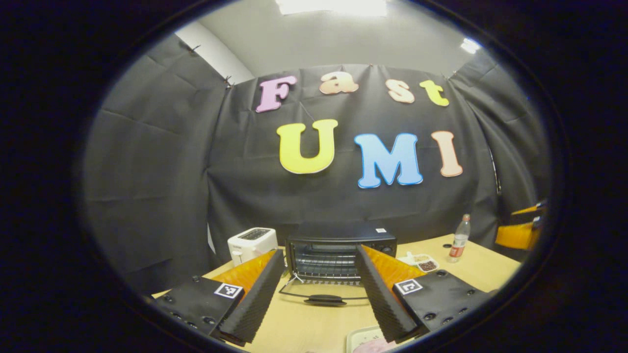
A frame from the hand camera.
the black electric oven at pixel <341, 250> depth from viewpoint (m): 0.633
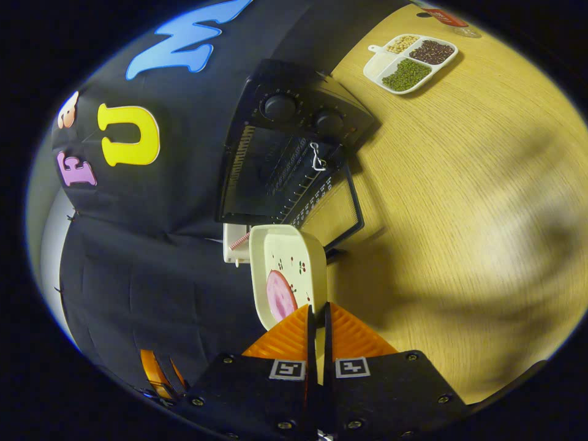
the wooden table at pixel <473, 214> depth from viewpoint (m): 0.117
